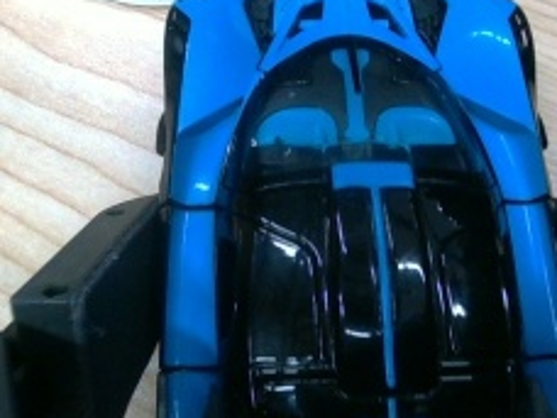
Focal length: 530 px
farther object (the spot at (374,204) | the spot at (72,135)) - The spot at (72,135).
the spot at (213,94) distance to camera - 3 in.
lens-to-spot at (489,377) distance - 3 in.
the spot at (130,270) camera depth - 3 in.
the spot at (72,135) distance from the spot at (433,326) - 3 in.
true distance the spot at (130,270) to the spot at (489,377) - 2 in.
